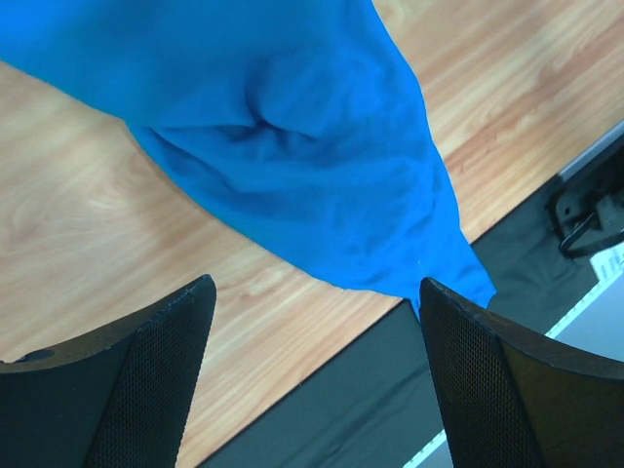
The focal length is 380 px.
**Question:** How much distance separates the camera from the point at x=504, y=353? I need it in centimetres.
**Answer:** 8.2cm.

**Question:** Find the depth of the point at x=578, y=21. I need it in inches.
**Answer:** 11.3in.

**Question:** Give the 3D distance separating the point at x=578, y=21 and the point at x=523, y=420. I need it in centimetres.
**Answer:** 33.2cm.

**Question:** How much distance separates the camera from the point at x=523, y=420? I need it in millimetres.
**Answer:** 74mm.

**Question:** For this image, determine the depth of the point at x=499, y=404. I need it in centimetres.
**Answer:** 8.4cm.

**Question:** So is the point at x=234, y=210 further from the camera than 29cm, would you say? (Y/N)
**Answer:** N.

